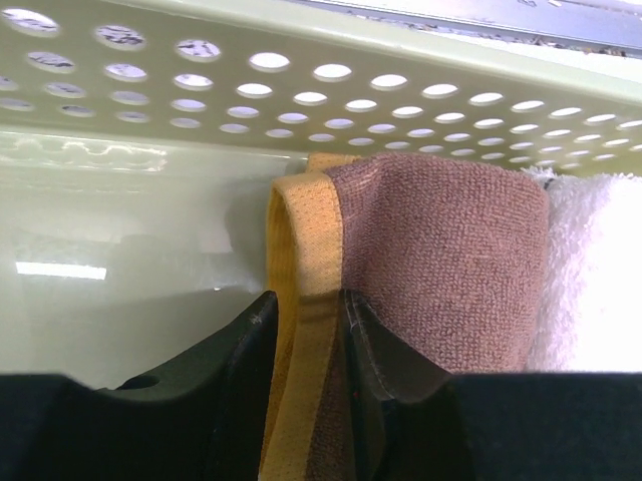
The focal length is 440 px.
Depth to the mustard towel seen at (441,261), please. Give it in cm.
Around 12.3 centimeters.
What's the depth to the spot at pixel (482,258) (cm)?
I'd say 12.5 centimeters.
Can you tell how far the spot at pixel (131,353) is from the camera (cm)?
Its depth is about 14.6 centimeters.
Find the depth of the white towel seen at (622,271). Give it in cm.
I'd estimate 13.5 centimeters.
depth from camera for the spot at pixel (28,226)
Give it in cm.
Around 13.8 centimeters.
